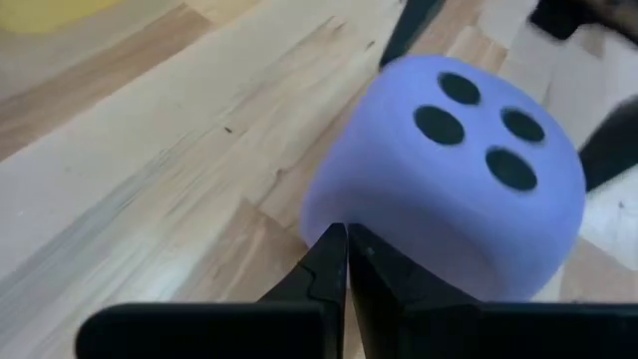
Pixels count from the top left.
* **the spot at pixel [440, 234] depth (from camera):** 0.09 m.
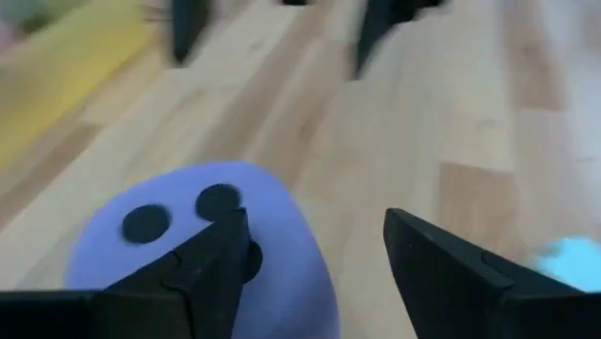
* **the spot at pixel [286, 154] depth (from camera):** 0.24 m.
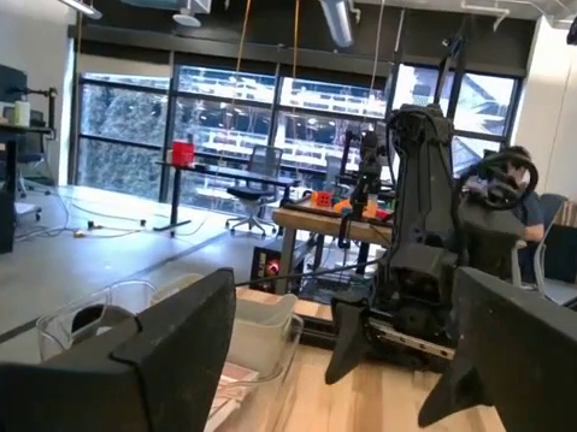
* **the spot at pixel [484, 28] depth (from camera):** 3.98 m.
